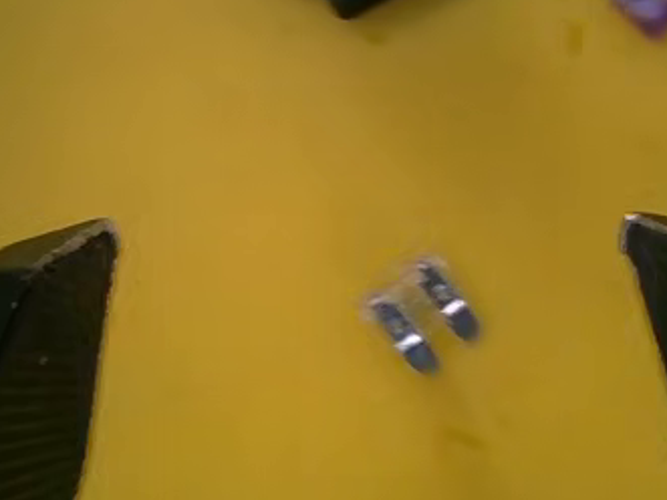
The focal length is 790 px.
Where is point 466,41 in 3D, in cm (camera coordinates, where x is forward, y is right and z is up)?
(16.7, 2.8, 4.4)

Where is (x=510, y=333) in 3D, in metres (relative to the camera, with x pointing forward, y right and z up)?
(0.147, 0.032, -0.015)

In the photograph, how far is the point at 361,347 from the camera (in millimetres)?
155

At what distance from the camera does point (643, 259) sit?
0.332ft

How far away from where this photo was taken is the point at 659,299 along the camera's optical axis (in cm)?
9.8

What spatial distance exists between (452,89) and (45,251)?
4.17 inches

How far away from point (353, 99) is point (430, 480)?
0.259 feet

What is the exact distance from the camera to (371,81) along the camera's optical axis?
0.560ft

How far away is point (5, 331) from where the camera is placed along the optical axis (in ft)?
0.219

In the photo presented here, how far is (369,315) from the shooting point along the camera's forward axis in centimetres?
15.6

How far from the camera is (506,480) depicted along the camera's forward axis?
138 mm

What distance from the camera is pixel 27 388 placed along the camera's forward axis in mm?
71

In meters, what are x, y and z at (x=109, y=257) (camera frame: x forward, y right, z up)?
(0.101, -0.029, -0.001)

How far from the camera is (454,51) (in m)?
0.167
